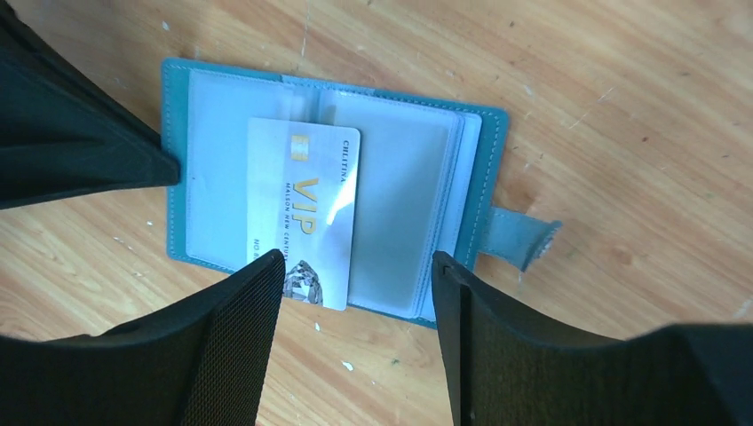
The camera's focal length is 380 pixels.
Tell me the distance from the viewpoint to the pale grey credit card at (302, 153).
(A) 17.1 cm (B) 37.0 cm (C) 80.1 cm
A
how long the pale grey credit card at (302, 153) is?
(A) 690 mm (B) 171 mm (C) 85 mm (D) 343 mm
C
